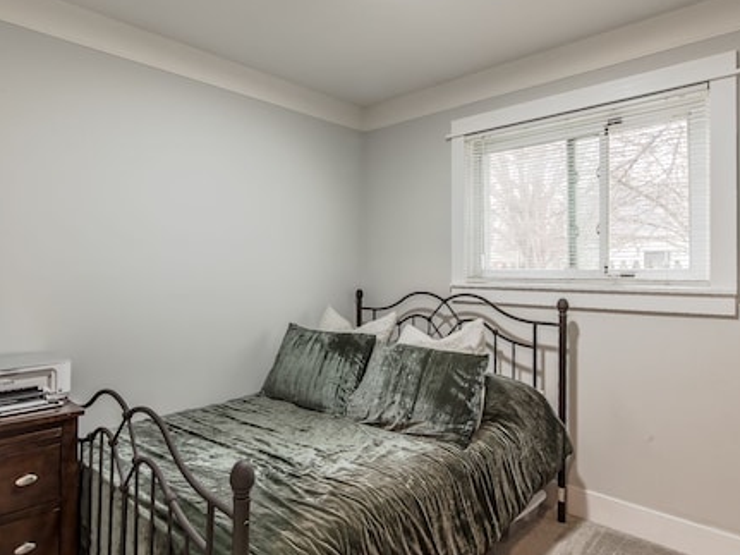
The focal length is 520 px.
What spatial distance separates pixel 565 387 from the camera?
281 cm

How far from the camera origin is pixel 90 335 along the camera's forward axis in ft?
7.57

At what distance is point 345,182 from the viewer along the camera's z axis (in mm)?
3637

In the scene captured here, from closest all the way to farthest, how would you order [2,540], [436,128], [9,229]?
[2,540]
[9,229]
[436,128]

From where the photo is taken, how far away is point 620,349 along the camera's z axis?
2660 millimetres

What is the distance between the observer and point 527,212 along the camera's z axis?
3.04 m

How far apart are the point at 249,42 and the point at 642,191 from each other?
212cm

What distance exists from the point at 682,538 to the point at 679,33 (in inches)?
90.2

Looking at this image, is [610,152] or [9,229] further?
[610,152]

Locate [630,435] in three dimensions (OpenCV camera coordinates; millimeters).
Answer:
(1253, 761, 2651)

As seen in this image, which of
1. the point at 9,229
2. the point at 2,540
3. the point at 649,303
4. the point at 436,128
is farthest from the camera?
the point at 436,128

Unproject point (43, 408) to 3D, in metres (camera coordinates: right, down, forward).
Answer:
(-1.19, 0.47, 1.80)

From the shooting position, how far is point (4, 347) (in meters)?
2.04

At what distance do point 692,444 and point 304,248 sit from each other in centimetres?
227

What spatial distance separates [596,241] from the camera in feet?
9.13

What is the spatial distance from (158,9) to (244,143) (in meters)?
0.87

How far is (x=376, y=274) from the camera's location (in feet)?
12.0

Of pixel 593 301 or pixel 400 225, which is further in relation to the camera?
pixel 400 225

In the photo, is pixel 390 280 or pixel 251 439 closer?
pixel 251 439

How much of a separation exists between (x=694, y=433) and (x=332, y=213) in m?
2.32

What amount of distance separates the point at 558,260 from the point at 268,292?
168cm

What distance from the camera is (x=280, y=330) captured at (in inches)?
127

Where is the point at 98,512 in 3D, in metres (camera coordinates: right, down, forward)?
(-1.00, 0.86, 1.84)
